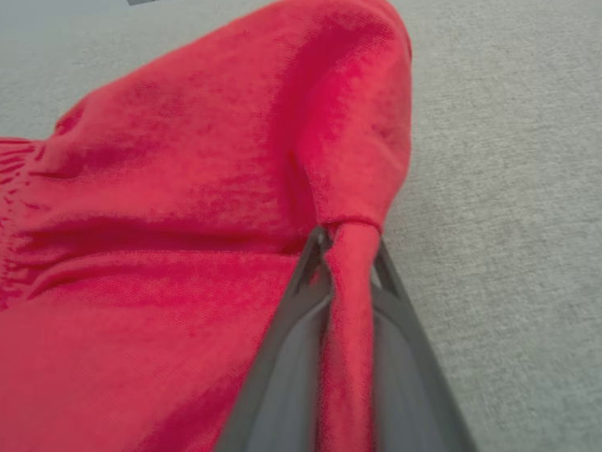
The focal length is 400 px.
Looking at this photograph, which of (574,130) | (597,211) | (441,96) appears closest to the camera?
(597,211)

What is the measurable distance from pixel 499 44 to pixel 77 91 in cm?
23.7

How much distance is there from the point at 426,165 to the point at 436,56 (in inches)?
3.22

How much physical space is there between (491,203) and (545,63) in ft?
0.33

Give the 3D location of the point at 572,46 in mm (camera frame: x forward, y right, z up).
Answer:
(194, 142, 94)

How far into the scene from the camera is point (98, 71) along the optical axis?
0.24 meters

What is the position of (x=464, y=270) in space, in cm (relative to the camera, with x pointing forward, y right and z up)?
(13.1, 5.5, -1.5)

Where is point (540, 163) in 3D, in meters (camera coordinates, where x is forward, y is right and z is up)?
(0.151, 0.095, 0.025)

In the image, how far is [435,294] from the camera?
0.13 m

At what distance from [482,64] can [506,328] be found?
140mm

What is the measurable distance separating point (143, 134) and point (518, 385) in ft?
0.40

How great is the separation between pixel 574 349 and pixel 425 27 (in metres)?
0.19

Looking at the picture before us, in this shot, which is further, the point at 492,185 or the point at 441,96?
the point at 441,96

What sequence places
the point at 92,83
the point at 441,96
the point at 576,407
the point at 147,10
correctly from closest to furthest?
1. the point at 576,407
2. the point at 441,96
3. the point at 92,83
4. the point at 147,10

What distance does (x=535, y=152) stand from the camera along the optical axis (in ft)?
0.51

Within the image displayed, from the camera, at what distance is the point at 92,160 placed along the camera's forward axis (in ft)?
0.36

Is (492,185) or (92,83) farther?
(92,83)

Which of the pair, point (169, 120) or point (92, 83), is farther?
point (92, 83)

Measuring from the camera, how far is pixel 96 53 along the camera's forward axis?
0.26 metres

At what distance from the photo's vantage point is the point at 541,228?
0.13m

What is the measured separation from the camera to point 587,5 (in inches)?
8.61

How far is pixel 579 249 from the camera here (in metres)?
0.13

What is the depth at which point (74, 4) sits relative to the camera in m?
0.61
